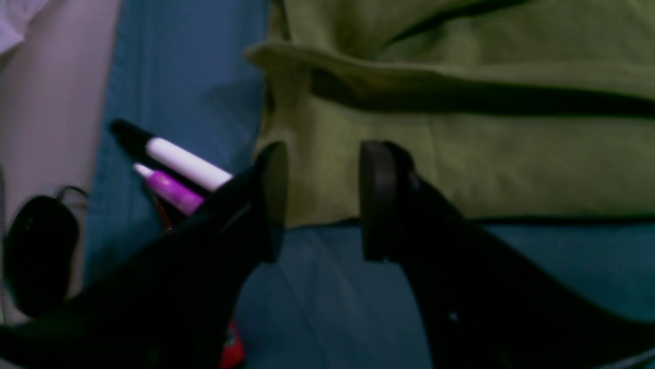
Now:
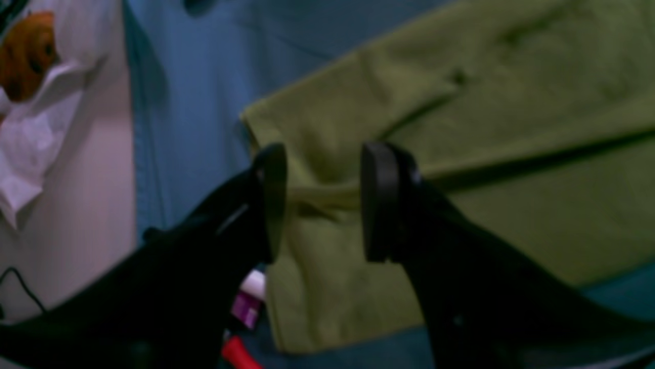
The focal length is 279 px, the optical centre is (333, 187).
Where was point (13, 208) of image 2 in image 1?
out of view
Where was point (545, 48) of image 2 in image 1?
[630, 42]
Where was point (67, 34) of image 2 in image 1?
out of view
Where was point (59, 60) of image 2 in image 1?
out of view
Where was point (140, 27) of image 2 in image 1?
out of view
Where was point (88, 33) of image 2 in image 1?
out of view
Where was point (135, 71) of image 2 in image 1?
out of view
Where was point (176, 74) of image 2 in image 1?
out of view
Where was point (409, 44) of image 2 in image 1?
out of view
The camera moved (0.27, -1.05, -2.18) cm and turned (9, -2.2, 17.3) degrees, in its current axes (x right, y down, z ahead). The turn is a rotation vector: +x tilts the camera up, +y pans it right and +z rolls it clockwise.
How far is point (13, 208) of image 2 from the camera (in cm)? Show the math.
In image 1: out of view, so can't triangulate
Depth ~ 29.7 cm
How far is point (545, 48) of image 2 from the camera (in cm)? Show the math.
In image 1: (630, 42)
Lens distortion: too large to triangulate
Depth ~ 17.3 cm
